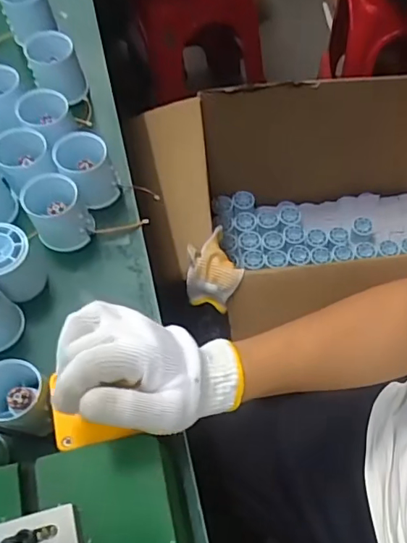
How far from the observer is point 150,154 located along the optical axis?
4.011 feet

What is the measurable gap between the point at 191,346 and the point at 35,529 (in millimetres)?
166

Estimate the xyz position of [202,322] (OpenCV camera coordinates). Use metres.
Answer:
(0.005, 0.147, 1.316)

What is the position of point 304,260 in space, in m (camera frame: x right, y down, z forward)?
(0.261, -0.016, 1.245)

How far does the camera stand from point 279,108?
1163 mm

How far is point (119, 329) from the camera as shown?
36.9cm

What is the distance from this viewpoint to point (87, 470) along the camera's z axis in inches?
13.74

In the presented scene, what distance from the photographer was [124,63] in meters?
1.64

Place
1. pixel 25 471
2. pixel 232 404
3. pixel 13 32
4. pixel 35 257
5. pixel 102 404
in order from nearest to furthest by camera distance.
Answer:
pixel 102 404 → pixel 25 471 → pixel 232 404 → pixel 35 257 → pixel 13 32

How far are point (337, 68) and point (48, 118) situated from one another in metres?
1.62

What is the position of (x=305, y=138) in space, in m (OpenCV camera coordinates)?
(0.256, -0.302, 1.246)

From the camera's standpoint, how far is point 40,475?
1.161 ft

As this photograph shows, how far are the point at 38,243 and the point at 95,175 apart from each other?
9.0 cm

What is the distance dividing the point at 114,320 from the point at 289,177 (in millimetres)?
1038

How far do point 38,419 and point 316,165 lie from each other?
42.32 inches

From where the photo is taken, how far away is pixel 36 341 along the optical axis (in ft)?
1.66

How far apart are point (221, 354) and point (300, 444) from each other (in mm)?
226

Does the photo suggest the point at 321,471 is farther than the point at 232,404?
Yes

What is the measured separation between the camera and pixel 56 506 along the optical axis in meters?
0.34

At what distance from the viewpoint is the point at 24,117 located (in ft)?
1.96

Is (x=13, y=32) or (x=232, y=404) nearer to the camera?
(x=232, y=404)

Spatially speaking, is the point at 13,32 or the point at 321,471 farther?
the point at 13,32

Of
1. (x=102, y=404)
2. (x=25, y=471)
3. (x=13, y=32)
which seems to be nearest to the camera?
(x=102, y=404)
